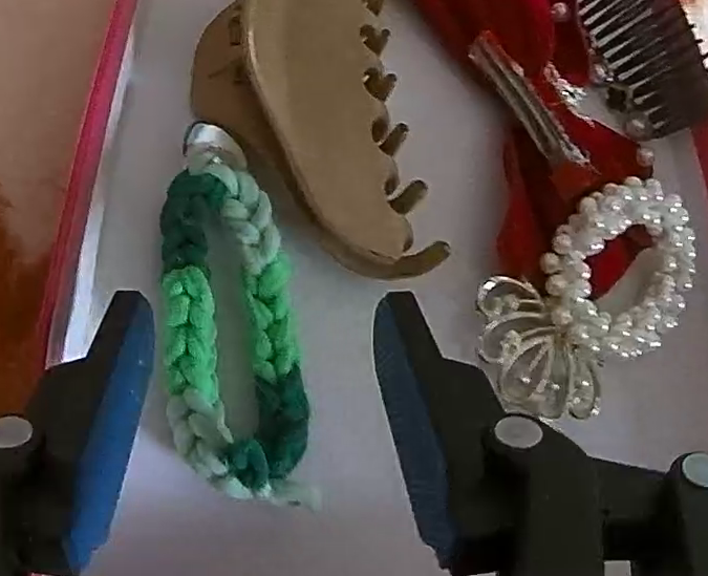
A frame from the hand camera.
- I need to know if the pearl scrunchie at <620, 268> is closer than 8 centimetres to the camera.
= no
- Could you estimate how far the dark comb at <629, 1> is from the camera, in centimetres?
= 21.6
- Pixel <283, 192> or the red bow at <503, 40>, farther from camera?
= red bow at <503, 40>
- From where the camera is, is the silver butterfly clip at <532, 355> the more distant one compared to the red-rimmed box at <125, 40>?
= yes
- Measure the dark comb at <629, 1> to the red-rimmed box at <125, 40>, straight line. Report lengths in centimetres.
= 18.5
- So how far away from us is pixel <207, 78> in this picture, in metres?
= 0.164
